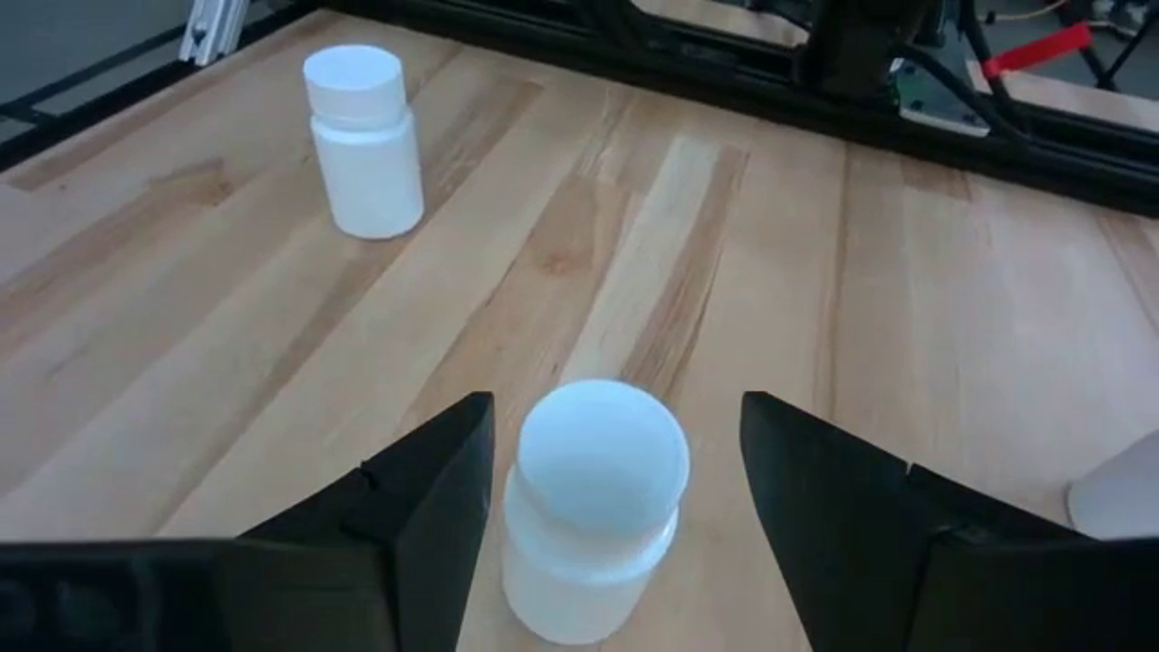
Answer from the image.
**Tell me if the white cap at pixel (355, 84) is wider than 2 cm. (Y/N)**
Y

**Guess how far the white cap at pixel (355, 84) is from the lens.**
21.6 cm

